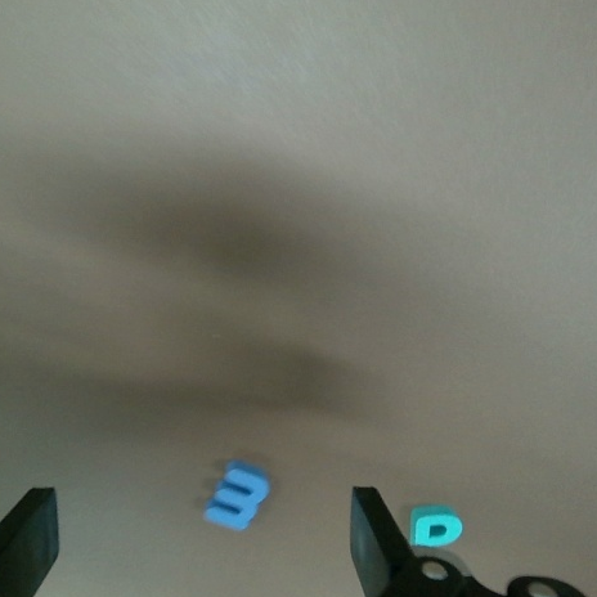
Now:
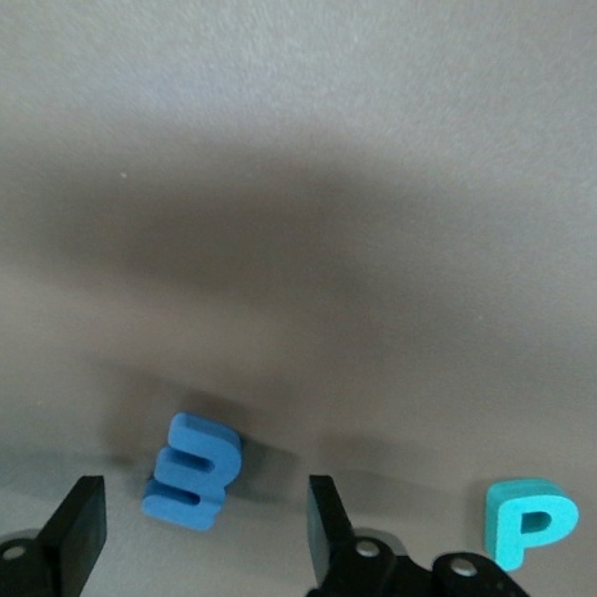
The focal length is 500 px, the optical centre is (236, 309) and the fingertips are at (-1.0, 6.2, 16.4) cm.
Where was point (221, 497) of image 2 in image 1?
[254, 510]
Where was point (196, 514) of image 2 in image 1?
[237, 520]
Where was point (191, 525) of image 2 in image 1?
[233, 527]
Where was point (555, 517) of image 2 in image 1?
[448, 528]
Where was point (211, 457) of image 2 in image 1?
[251, 487]
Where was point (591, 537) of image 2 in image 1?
[469, 541]
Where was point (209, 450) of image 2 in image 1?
[250, 483]
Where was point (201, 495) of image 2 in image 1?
[242, 509]
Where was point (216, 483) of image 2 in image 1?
[252, 502]
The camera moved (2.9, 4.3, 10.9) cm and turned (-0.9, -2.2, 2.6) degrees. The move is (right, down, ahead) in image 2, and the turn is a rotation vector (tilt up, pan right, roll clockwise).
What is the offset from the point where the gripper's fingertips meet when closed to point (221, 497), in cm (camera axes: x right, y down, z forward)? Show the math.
Same point in image 1: (254, 510)
Lens distortion: small
Corrected for the turn = (254, 510) rotated by (0.9, 2.2, -2.6) degrees = (282, 500)
Disparity in x = 282 - 221 = 61 px
Pixels from centre = 282 - 236 = 46 px
Depth = (focal length · move right - pixels from centre · move ahead) / disparity = (500 · 2.9 - 46 · 10.9) / 61 = (1450 - 501.4) / 61 = 948.6 / 61 = 15.6 cm
Right of the camera = (x - centre x) · depth / focal length = (221 - 236) · 15.6 / 500 = -0.5 cm
Down from the camera = (y - centre y) · depth / focal length = (497 - 309) · 15.6 / 500 = 5.9 cm
From the fingertips = (right, down, depth) - fingertips = (-0.5, 5.9, 15.6) - (-1.0, 6.2, 16.4) = (0.5, -0.3, -0.8) cm
Between the fingers? yes
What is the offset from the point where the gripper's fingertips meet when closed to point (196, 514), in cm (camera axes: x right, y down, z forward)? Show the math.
Same point in image 1: (237, 520)
Lens distortion: small
Corrected for the turn = (237, 520) rotated by (0.9, 2.2, -2.6) degrees = (265, 510)
Disparity in x = 265 - 196 = 69 px
Pixels from centre = 265 - 236 = 29 px
Depth = (focal length · move right - pixels from centre · move ahead) / disparity = (500 · 2.9 - 29 · 10.9) / 69 = (1450 - 316.1) / 69 = 1133.9 / 69 = 16.4 cm
Right of the camera = (x - centre x) · depth / focal length = (196 - 236) · 16.4 / 500 = -1.3 cm
Down from the camera = (y - centre y) · depth / focal length = (514 - 309) · 16.4 / 500 = 6.7 cm
From the fingertips = (right, down, depth) - fingertips = (-1.3, 6.7, 16.4) - (-1.0, 6.2, 16.4) = (-0.3, 0.5, 0.0) cm
Between the fingers? yes
